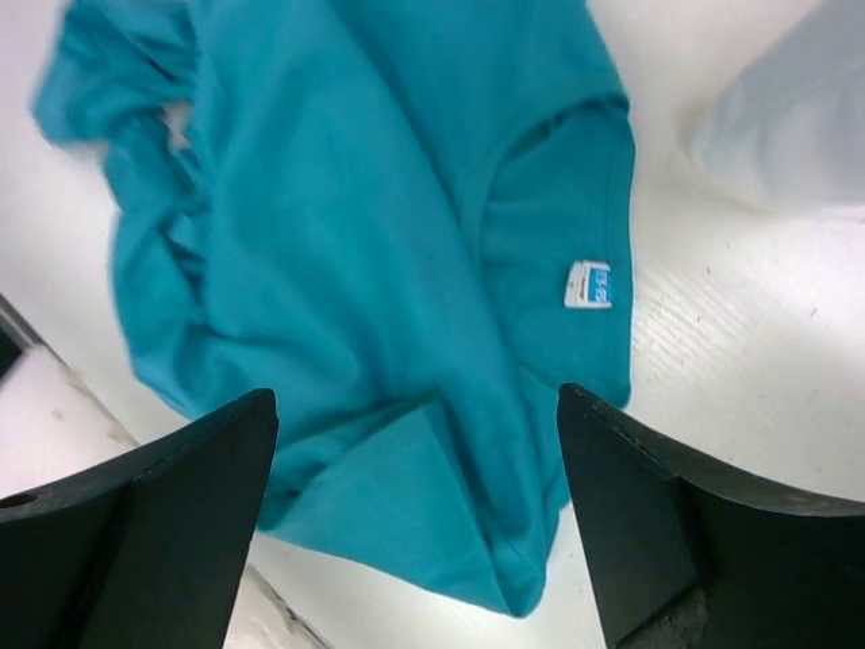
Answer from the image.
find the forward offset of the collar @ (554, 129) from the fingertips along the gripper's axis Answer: The collar @ (554, 129) is 20.0 cm ahead.
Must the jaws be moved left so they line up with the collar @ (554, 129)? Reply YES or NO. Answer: NO
